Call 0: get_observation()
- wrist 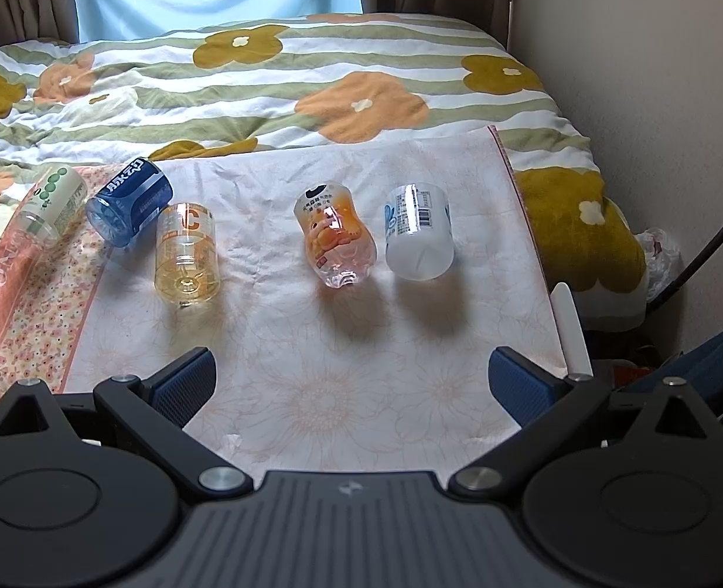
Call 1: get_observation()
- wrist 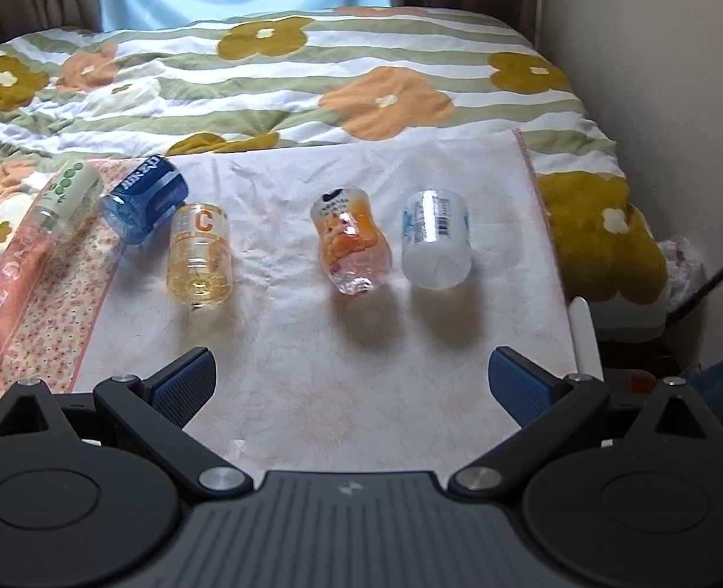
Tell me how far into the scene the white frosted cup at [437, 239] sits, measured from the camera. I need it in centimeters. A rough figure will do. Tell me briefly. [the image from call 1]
Roughly 35 cm.

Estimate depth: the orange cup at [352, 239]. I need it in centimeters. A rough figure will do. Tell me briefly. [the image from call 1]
About 35 cm.

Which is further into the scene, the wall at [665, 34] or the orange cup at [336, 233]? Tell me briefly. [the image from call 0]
It would be the wall.

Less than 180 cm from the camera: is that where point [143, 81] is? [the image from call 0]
yes

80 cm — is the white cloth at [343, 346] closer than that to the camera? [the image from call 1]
yes

